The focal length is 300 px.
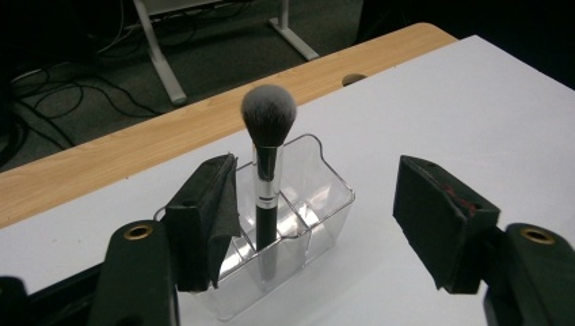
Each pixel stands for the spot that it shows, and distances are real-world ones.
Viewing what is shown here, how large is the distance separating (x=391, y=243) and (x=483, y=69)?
341 mm

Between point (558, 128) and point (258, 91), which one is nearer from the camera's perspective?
point (258, 91)

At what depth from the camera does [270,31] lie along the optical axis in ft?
5.722

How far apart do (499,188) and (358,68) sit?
0.266 meters

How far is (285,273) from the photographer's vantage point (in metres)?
0.242

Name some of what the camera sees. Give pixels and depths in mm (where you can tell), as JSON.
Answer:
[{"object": "clear plastic organizer", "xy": [319, 204]}, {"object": "makeup brush", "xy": [267, 184], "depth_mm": 206}]

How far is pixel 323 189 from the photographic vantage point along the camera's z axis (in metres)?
0.251

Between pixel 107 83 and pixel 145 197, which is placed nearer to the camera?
pixel 145 197

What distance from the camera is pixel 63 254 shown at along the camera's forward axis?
0.885 feet

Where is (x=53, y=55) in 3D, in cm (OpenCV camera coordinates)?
(-105.8, -48.9, 131.9)

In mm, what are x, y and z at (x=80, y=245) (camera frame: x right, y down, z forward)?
(-196, 77, 276)

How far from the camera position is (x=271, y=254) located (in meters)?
0.187

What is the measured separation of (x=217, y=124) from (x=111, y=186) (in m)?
0.149

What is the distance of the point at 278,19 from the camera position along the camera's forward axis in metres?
1.675

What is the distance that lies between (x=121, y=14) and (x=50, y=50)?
15.05 inches

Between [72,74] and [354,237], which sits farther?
[72,74]

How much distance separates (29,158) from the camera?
3.842ft

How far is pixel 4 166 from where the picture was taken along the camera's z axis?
1140 mm
